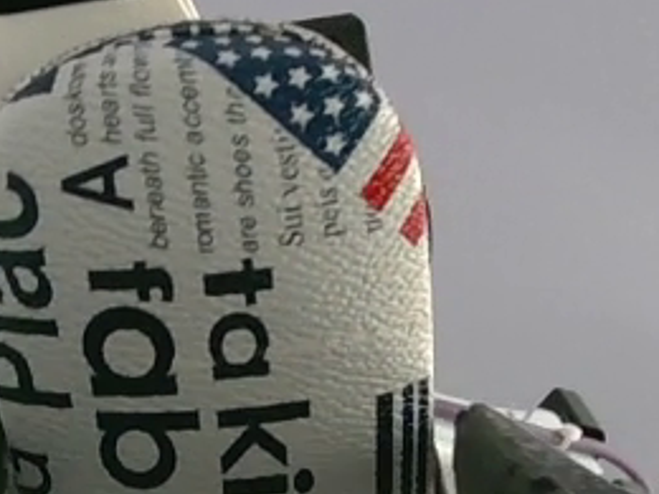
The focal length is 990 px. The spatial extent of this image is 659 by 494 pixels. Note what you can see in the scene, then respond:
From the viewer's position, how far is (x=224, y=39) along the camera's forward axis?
0.119 metres

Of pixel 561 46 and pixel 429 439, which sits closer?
pixel 429 439

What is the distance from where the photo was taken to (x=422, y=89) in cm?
79.8

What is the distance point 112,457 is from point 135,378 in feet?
0.042

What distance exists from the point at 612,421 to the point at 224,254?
0.823 m

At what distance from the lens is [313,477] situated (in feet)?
0.432

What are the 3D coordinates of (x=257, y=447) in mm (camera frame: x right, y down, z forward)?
(-10, 26, 128)

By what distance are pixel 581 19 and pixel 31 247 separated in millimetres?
744

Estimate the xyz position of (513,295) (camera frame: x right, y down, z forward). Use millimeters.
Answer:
(152, 41, 847)

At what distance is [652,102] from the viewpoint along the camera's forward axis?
823 mm

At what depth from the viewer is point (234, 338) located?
4.75 inches

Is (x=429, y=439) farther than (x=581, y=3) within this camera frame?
No

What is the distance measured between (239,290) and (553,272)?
75.4 cm

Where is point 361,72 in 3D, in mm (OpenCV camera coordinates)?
(4, -21, 123)

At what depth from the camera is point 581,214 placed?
83.8 centimetres

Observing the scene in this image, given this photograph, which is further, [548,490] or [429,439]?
[429,439]

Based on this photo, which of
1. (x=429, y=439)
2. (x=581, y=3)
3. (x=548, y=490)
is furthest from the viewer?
(x=581, y=3)

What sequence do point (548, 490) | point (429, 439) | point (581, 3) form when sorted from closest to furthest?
1. point (548, 490)
2. point (429, 439)
3. point (581, 3)

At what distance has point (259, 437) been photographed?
0.417 feet

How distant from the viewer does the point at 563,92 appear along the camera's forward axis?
31.99 inches

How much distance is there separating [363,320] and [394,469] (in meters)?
0.025

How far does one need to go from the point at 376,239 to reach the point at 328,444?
0.094 ft

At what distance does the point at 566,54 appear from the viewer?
0.806 m
